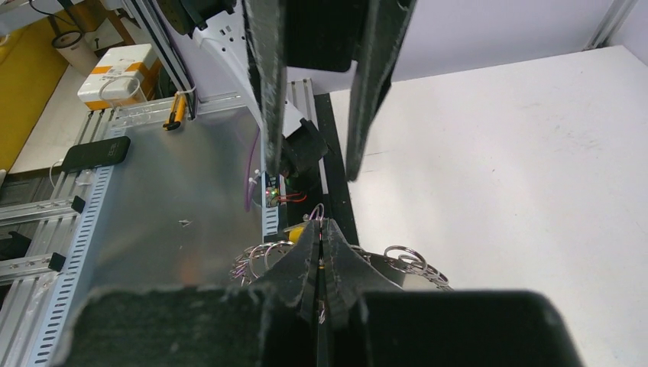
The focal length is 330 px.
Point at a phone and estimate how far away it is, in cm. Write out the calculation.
Pixel: (96, 153)
Opposite edges: (63, 161), (128, 148)
Size in the image = √((128 - 63)² + (161 - 148)²) = 66 px
Actual size ≈ 15.7 cm
Distance = focal length · actual size / size in the image = 330 · 15.7 / 66 = 78.5 cm
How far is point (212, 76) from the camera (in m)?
0.770
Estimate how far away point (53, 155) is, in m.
1.911
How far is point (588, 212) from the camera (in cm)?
54.0
